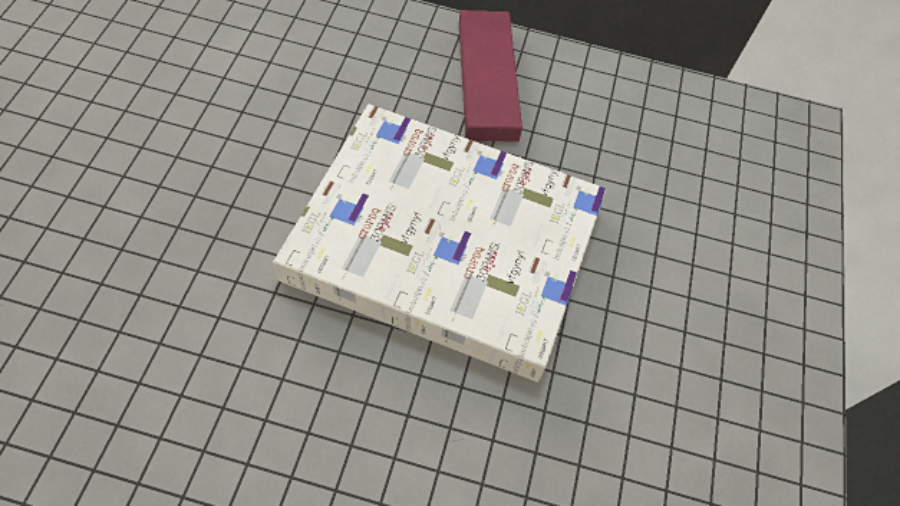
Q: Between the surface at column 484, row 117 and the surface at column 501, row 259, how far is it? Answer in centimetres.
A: Approx. 10.9 cm.
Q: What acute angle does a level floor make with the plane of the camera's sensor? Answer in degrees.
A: Approx. 30 degrees.
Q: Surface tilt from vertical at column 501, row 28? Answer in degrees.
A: Approx. 90 degrees.
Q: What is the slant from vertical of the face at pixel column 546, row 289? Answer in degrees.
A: Approx. 90 degrees.
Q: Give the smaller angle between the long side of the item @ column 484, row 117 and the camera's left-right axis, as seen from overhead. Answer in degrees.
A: Approx. 88 degrees.
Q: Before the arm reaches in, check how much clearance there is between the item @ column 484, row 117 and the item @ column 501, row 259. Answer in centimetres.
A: Approx. 1.6 cm.
